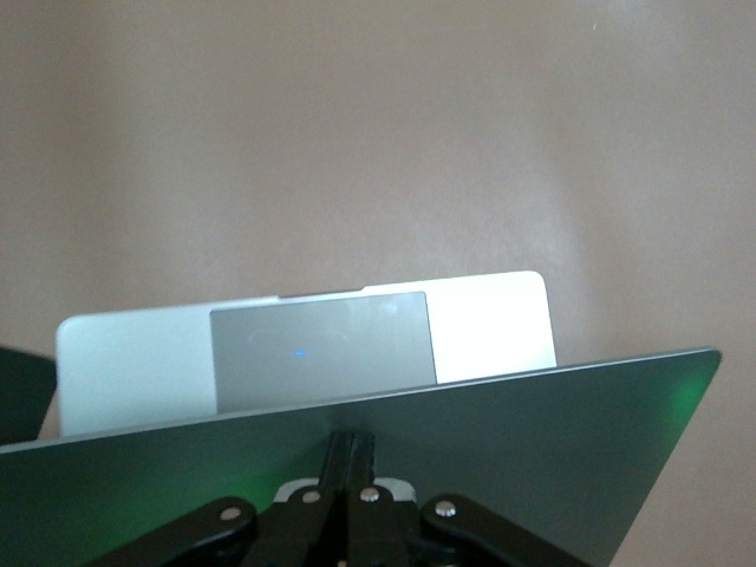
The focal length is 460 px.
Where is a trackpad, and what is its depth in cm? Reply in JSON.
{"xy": [320, 354], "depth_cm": 28.3}
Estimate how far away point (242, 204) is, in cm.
29.3
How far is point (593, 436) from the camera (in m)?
0.19
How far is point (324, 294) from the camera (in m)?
0.29
